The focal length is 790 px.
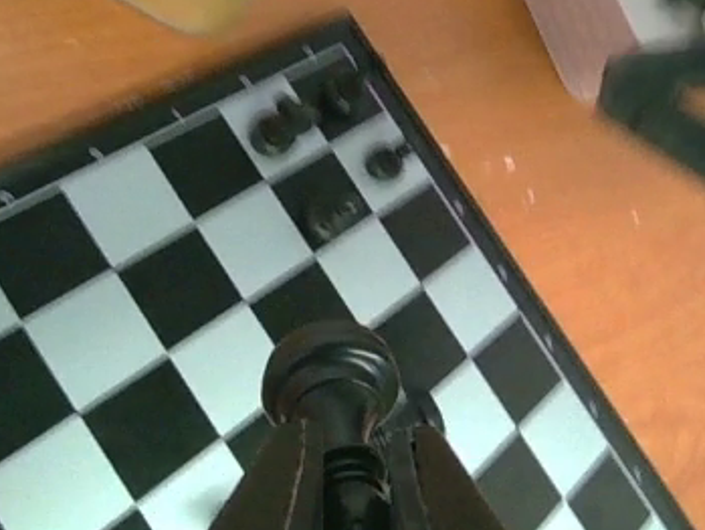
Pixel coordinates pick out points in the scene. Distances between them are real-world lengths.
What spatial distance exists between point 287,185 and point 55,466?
11.9 centimetres

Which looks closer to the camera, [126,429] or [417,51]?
[126,429]

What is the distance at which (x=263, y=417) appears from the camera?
0.26 meters

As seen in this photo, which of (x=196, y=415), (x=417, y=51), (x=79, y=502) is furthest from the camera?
(x=417, y=51)

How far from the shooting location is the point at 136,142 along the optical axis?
0.26 metres

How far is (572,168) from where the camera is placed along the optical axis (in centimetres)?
37.6

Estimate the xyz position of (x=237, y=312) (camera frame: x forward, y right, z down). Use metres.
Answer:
(0.265, -0.038, 0.015)

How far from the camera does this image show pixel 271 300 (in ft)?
0.89

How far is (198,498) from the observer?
0.24 metres

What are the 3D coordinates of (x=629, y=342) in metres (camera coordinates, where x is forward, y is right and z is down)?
(0.363, 0.125, 0.035)

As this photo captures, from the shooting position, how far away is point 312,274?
281mm

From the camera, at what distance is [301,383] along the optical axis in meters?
0.11

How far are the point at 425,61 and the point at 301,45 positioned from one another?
0.235 ft

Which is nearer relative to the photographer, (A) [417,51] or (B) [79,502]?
(B) [79,502]

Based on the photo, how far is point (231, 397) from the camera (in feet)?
0.84

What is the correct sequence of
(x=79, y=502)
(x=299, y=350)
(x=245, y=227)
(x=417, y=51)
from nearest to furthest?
1. (x=299, y=350)
2. (x=79, y=502)
3. (x=245, y=227)
4. (x=417, y=51)

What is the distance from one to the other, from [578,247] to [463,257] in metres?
0.08

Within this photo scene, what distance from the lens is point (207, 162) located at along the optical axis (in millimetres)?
273

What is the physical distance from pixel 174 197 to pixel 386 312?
0.09m

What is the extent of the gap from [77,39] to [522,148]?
0.20 m

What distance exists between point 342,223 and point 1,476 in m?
0.14

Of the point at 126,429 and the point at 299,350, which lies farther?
the point at 126,429

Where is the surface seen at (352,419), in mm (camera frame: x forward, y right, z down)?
(106, 0, 20)
